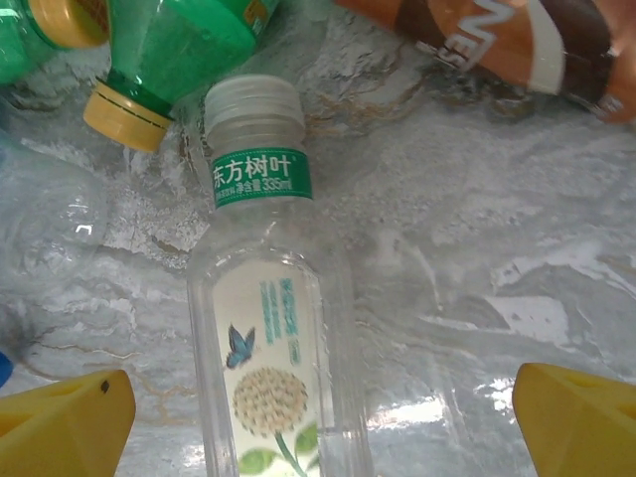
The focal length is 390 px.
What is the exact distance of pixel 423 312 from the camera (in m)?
0.175

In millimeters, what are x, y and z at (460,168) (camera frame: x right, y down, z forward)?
(62, -31, 170)

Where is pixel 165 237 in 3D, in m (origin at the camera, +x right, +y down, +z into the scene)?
(-0.077, -0.001, 0.193)

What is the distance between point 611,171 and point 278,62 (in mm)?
153

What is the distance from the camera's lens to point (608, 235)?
0.162 m

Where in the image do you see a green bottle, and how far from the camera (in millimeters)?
(170,50), 140 millimeters

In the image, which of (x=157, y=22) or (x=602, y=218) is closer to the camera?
(x=157, y=22)

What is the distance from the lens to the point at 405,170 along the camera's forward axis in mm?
174

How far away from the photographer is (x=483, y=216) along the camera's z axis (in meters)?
0.170

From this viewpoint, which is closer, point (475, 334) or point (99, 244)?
point (475, 334)

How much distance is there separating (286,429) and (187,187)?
4.81 inches

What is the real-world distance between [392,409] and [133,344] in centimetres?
13.3

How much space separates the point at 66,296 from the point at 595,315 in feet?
0.837

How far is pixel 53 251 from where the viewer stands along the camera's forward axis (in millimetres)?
203

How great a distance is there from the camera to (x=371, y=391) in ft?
0.592

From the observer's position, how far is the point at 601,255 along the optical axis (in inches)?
6.42

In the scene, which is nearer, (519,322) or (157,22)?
(157,22)

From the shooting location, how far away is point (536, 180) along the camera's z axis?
0.544 ft
